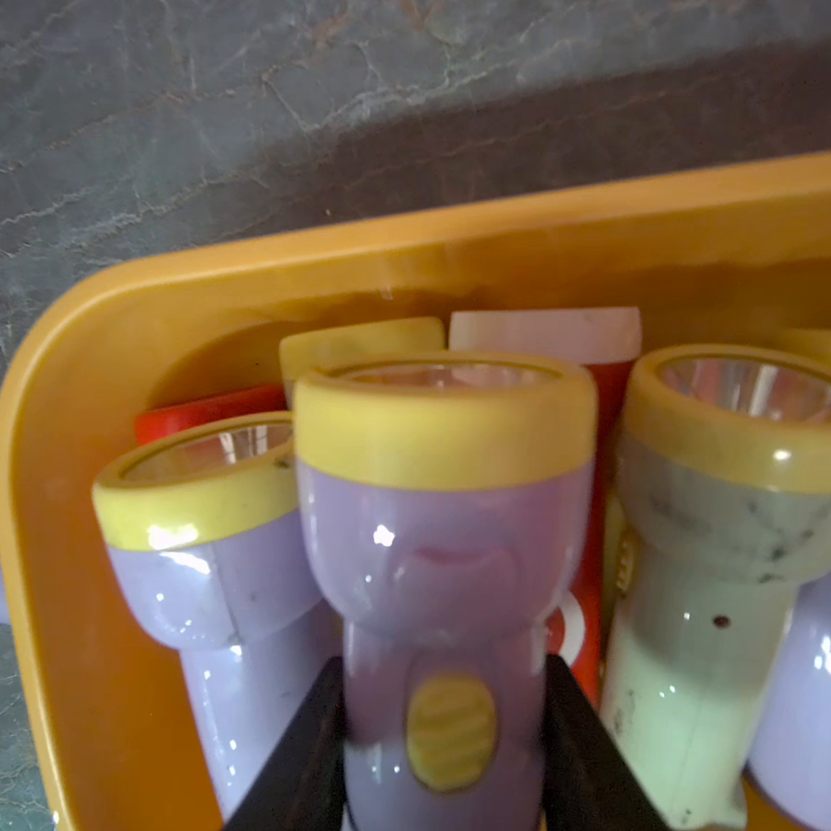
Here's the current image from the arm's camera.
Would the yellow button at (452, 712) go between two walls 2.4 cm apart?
Yes

